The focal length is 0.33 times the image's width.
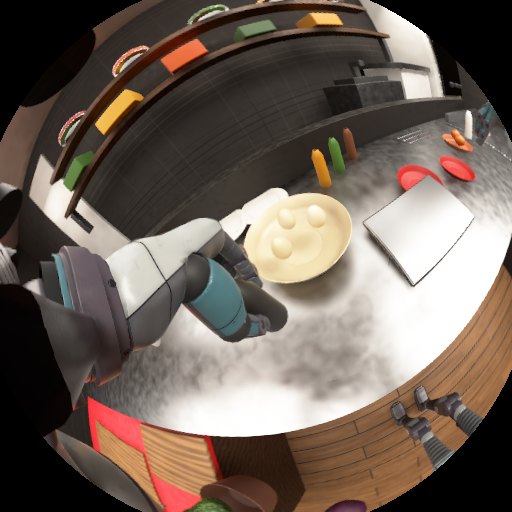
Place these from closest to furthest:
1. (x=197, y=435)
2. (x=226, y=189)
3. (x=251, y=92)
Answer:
(x=197, y=435) → (x=226, y=189) → (x=251, y=92)

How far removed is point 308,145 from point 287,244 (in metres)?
0.62

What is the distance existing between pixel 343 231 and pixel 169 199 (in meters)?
1.83

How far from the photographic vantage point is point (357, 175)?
62.6cm

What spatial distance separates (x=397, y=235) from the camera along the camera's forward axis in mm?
371

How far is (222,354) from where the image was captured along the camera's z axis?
18.88 inches

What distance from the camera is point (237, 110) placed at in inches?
47.20

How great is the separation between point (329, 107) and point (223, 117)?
1.21m

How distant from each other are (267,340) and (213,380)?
9.32 inches

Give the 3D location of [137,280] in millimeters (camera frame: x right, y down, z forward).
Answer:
(-51, 11, 60)

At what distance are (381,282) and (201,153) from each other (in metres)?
1.78

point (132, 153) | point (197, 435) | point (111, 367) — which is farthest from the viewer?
point (132, 153)

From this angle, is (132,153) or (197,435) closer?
(197,435)

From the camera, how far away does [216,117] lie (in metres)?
1.21

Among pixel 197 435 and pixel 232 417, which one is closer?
pixel 232 417

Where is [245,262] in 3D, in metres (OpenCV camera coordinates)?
(-0.013, 0.008, 0.205)

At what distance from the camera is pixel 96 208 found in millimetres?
1371

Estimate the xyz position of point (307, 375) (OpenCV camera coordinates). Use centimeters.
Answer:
(12.9, 30.0, 33.6)

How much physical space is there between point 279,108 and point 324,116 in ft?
1.84

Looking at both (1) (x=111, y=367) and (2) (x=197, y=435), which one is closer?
(1) (x=111, y=367)

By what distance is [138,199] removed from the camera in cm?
153.7

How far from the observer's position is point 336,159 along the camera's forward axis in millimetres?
642

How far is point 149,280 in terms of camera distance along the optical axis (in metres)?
0.07
